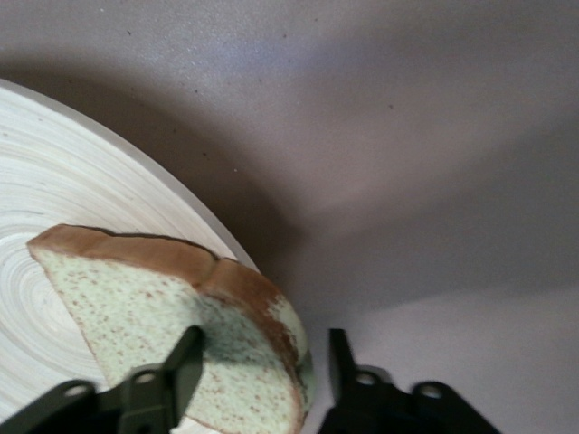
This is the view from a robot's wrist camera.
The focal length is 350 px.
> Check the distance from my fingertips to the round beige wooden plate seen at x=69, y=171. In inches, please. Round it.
5 in
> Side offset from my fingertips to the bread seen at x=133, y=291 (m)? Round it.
left by 0.06 m
